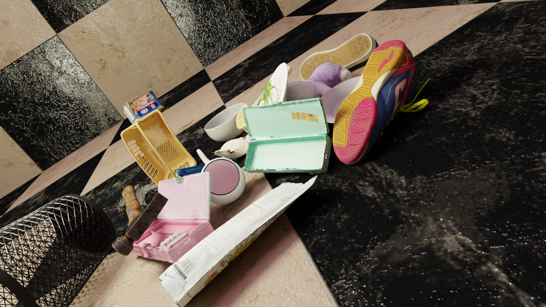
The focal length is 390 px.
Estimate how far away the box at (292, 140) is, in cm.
73.1
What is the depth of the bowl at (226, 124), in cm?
110.3
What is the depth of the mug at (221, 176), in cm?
77.0
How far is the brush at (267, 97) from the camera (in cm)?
107.6
